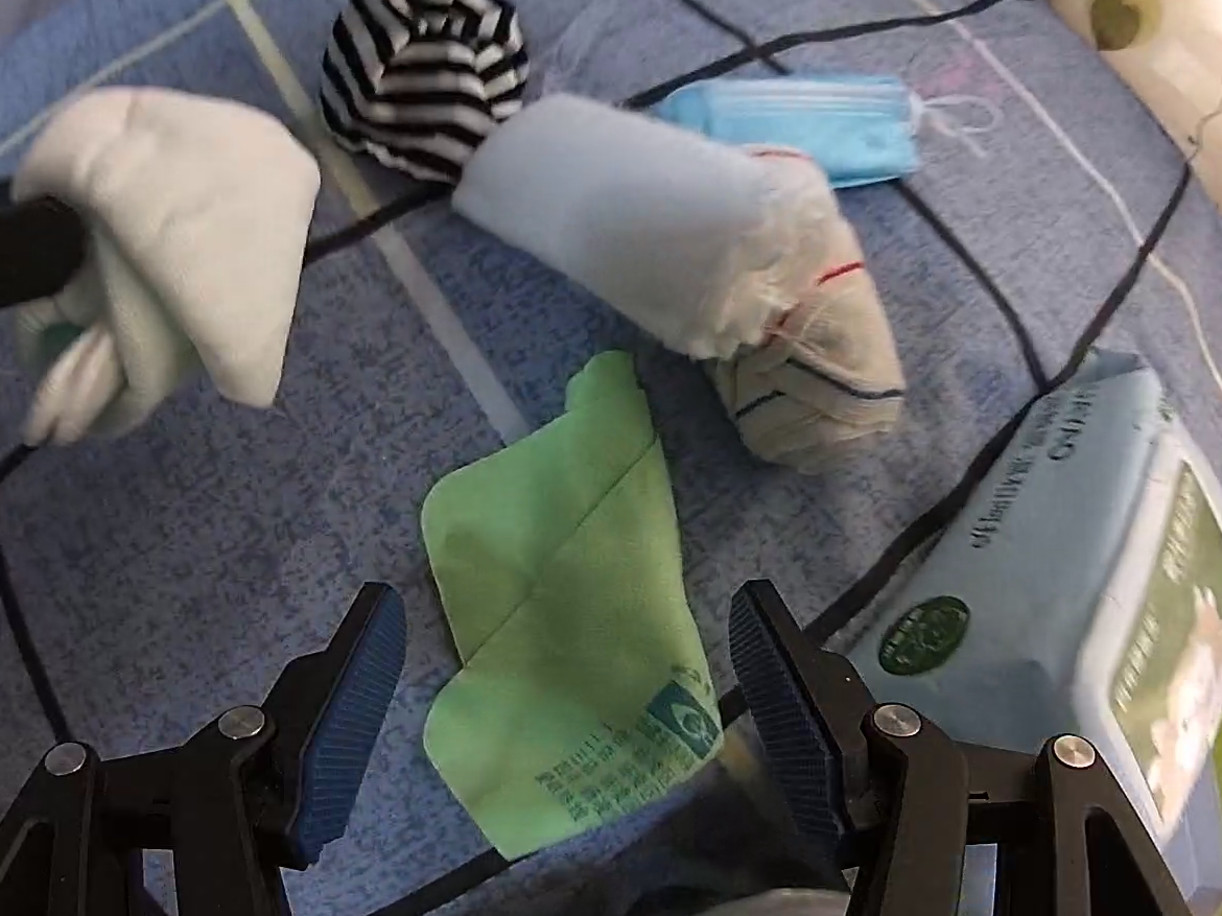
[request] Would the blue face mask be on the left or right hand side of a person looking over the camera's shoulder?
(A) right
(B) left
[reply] A
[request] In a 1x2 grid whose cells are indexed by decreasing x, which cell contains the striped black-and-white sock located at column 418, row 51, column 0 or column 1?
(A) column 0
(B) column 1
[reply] B
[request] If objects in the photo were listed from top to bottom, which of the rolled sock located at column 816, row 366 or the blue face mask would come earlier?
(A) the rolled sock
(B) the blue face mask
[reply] B
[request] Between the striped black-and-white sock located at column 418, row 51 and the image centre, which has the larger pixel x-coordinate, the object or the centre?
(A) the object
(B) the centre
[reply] B
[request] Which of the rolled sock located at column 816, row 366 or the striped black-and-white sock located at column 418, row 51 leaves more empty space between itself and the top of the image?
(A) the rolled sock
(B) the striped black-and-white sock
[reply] A
